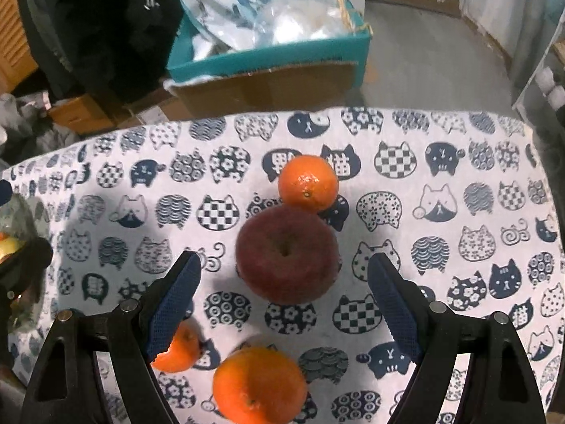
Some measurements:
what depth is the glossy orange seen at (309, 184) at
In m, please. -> 0.178 metres
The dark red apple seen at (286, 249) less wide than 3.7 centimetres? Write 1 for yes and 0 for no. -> 0
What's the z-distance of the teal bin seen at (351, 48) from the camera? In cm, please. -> 34.7 centimetres
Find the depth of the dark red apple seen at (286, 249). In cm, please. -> 14.9 centimetres
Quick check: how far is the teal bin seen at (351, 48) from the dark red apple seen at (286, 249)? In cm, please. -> 35.1 centimetres
